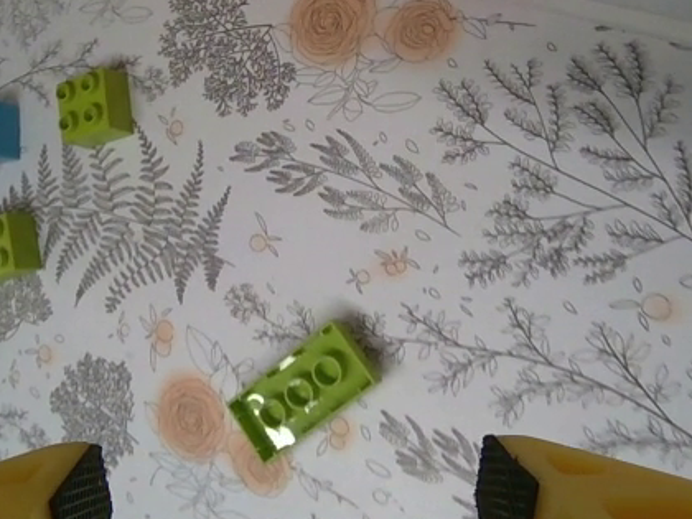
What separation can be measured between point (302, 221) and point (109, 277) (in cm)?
11.2

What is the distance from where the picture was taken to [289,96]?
11.30 inches

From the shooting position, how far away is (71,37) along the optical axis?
1.097 feet

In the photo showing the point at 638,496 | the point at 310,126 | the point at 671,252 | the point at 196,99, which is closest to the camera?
the point at 638,496

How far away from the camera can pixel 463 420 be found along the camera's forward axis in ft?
0.851

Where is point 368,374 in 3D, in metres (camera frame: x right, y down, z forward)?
(0.008, 0.045, 0.260)

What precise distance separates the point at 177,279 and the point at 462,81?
15.9cm

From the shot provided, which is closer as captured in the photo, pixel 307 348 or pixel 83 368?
pixel 307 348

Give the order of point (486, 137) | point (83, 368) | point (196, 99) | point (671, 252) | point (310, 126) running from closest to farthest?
point (671, 252) < point (486, 137) < point (310, 126) < point (196, 99) < point (83, 368)

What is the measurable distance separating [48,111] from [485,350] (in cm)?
26.1

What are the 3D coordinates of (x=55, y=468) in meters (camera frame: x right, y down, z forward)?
(-0.036, 0.026, 0.078)

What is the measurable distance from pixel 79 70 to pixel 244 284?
0.155 metres

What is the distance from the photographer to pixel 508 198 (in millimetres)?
254

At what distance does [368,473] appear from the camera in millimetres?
273

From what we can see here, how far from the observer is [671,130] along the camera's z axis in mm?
235

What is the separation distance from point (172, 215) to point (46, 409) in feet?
0.430

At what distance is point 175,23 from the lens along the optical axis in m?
0.310

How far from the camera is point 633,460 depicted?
239 mm

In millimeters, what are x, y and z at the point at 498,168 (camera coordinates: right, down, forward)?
(59, -35, 255)

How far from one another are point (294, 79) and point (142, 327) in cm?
14.2

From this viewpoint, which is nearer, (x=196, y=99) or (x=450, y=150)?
(x=450, y=150)

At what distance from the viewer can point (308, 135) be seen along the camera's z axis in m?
0.284
